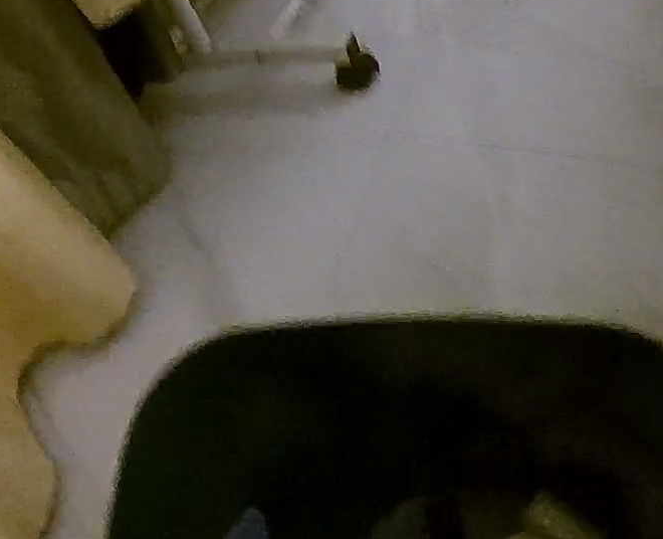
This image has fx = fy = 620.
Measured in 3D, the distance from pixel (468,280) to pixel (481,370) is 33.2 centimeters.
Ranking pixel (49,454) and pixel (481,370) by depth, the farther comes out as pixel (49,454).
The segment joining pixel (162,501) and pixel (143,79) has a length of 62.3 centimeters.
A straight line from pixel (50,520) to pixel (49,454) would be 6.8 centimeters long.
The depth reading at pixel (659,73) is 55.8 centimeters.
